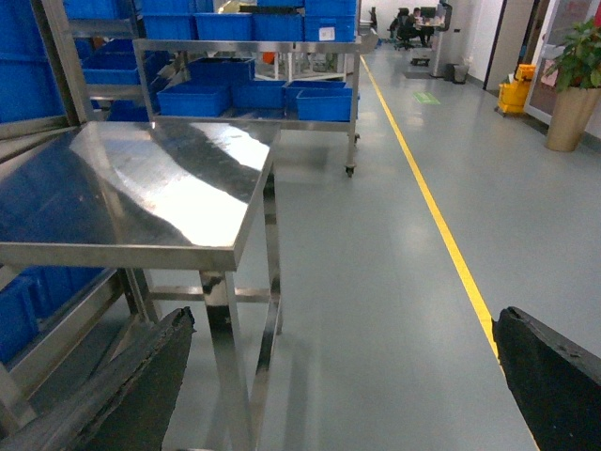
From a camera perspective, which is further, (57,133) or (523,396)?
(57,133)

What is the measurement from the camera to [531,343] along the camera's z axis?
8.7cm

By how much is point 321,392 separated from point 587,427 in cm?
124.2

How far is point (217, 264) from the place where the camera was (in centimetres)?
51.6

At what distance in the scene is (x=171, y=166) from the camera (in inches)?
30.22

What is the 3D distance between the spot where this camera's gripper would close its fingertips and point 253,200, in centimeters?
55.0

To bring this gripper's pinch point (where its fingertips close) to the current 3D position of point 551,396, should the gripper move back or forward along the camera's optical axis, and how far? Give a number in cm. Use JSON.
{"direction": "back", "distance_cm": 2.1}

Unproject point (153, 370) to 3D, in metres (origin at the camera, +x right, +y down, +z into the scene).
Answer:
(-0.031, 0.028, 0.077)

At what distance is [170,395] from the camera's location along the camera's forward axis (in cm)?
8.7

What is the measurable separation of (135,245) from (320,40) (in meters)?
2.37

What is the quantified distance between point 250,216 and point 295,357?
872 mm

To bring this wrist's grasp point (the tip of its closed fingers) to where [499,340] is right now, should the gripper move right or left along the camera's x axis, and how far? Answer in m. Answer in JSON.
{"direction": "right", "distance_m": 0.045}

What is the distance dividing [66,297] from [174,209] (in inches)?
31.32

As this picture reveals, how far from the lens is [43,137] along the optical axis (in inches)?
35.55

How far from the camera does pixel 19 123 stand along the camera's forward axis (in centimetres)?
88.5

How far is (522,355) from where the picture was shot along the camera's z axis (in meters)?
0.09

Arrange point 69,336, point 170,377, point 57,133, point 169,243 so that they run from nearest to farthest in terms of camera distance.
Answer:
1. point 170,377
2. point 169,243
3. point 57,133
4. point 69,336

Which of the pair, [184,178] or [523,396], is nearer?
[523,396]

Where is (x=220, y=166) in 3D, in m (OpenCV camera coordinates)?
(-0.173, -0.137, 0.768)

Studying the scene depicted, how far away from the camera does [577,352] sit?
80mm

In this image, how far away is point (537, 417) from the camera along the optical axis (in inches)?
3.36

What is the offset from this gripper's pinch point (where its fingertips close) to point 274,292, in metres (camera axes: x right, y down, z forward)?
(-0.114, 0.180, 1.196)

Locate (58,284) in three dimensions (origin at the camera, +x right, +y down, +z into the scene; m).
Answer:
(-0.729, 0.149, 1.114)

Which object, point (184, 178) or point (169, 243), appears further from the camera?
point (184, 178)

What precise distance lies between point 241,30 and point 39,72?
68.06 inches

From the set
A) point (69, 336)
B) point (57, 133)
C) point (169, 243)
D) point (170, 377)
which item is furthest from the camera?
point (69, 336)

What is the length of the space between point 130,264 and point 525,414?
523 mm
